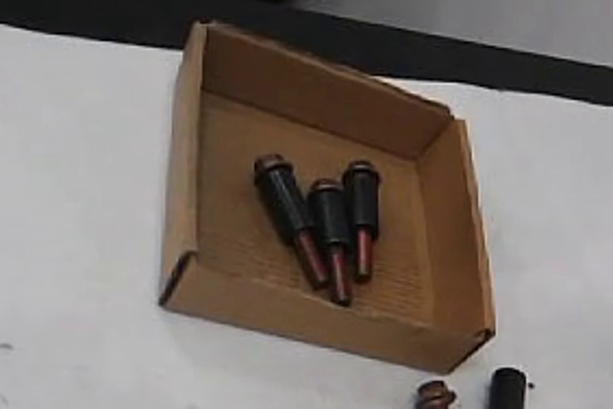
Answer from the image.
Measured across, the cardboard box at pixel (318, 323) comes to 0.16 meters.
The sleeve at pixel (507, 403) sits 0.52 meters from the camera.
